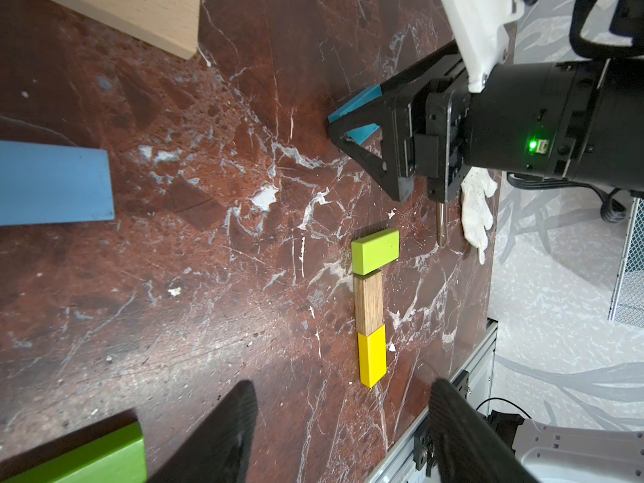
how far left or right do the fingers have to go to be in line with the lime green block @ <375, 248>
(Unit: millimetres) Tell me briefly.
32 millimeters to the right or so.
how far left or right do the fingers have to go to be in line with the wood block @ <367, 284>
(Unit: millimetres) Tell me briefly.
24 millimeters to the right or so.
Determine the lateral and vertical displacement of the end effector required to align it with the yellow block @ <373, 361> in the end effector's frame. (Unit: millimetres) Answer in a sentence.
It's 33 millimeters to the right and 151 millimeters down.
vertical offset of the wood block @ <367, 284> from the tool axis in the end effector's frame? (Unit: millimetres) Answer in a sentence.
In gripper coordinates, the vertical correction needed to align with the wood block @ <367, 284> is 68 millimeters down.
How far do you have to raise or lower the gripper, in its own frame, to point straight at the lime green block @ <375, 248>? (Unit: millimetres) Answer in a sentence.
You'd move 39 millimeters down.
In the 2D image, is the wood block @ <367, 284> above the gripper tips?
Yes.
